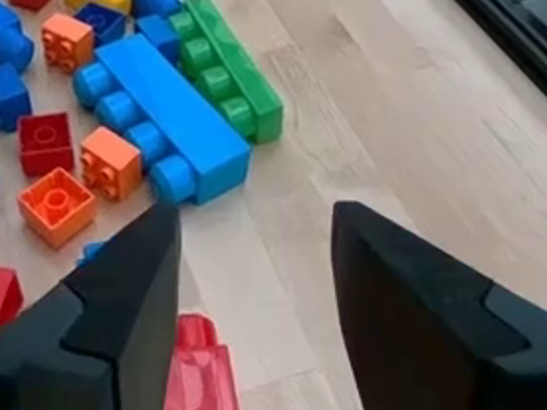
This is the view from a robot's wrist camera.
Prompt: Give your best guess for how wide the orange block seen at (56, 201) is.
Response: 3.6 cm.

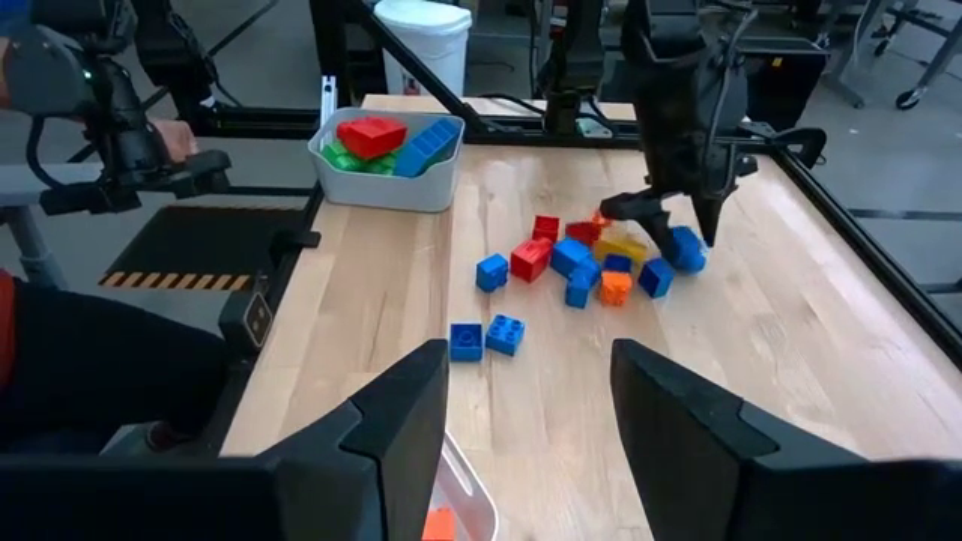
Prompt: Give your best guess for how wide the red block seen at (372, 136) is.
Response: 8.8 cm.

